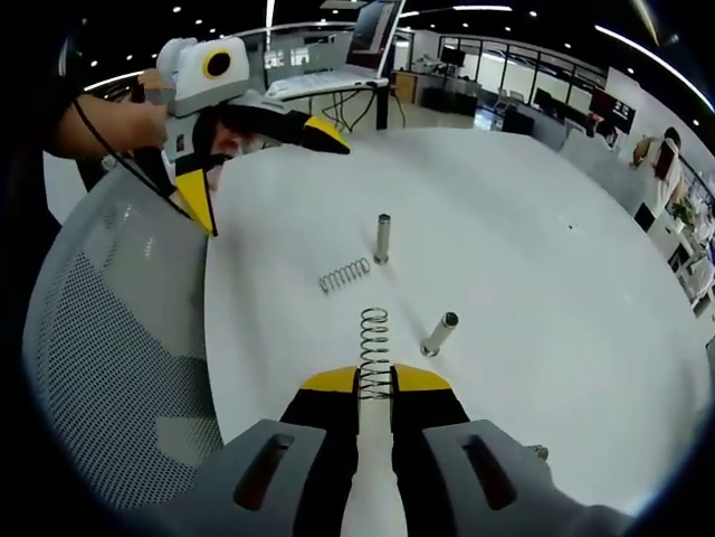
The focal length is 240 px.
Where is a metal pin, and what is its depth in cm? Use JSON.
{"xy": [430, 346], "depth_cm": 18.1}
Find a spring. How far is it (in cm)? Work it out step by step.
Pixel: (359, 269)
Opposite edges: (321, 286), (368, 263)
Apparent span = √((368 − 321)² + (286 − 263)²) = 52 px
Real span ≈ 5.6 cm
Distance from the camera = focal length × real span / apparent span = 240 × 5.6 / 52 = 25.8 cm
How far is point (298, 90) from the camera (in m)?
0.365
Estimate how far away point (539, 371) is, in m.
0.169
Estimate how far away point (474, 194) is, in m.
0.367
